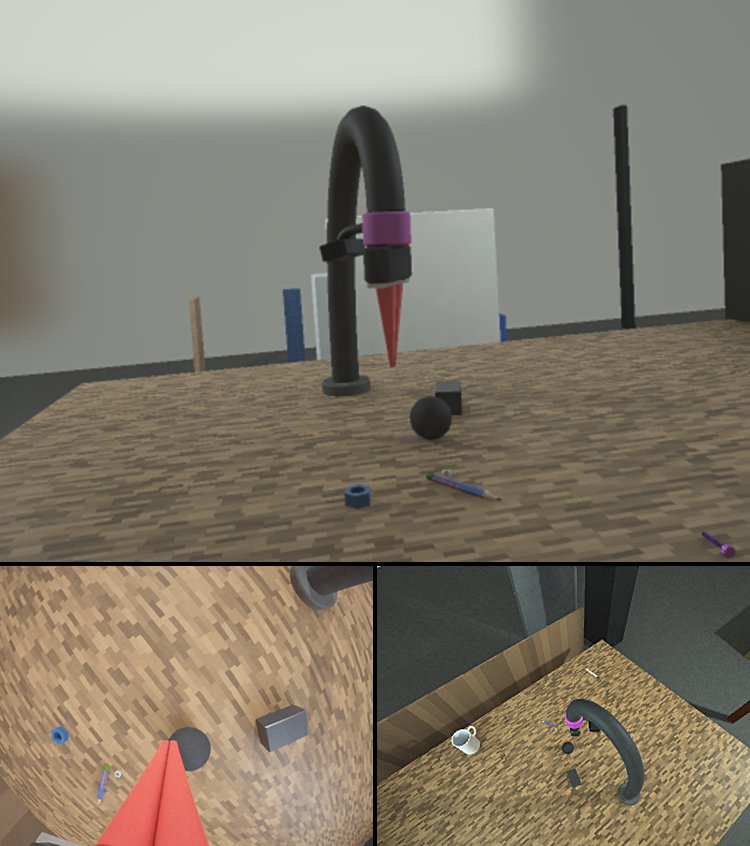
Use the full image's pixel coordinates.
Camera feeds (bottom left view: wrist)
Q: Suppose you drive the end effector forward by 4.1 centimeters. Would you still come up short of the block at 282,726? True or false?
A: true
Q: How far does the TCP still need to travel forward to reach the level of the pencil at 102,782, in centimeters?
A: 8.9 centimeters in the pointing direction.
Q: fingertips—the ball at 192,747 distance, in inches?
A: The gap is 2.4 inches.
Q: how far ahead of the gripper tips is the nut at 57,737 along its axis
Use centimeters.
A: Around 9.4 centimeters forward.
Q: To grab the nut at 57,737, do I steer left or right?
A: Should be left.
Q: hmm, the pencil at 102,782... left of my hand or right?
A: Left, no doubt.
